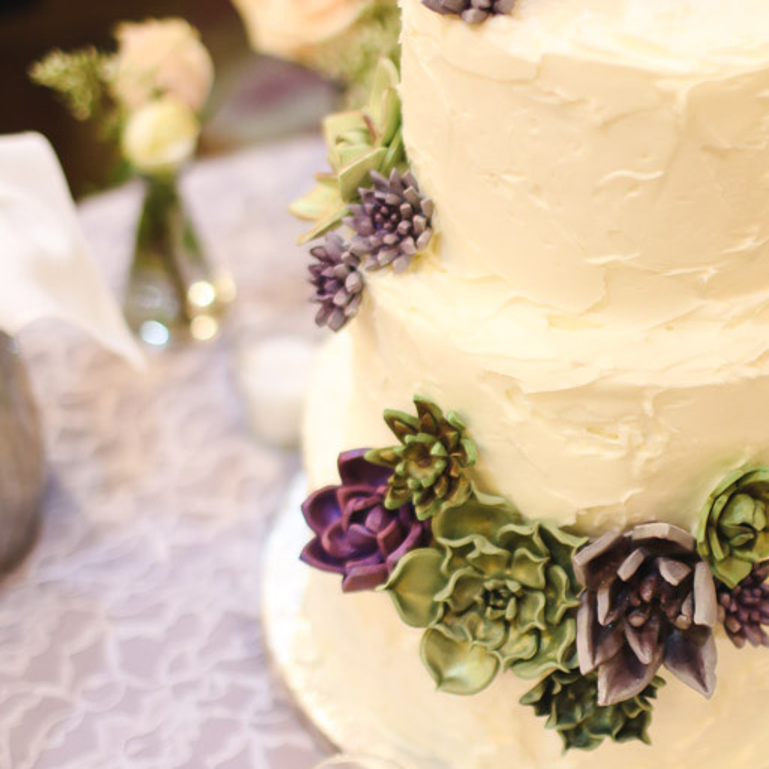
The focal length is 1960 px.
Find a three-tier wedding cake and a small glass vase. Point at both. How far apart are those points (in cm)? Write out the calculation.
Three-tier wedding cake: pixel (598, 338), depth ≈ 74.4 cm
Small glass vase: pixel (171, 272), depth ≈ 108.7 cm
Offset across the image ≈ 23.0 cm
Depth offset = 108.7 - 74.4 = 34.3 cm
Straight-line distance = √(offset across the image² + depth offset²) = √(23.0² + 34.3²) = 41.3 cm
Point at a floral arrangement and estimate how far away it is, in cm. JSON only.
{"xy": [547, 577], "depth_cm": 76.7}
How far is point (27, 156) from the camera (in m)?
0.879
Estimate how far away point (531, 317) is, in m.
0.752
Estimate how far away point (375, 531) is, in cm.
77.9
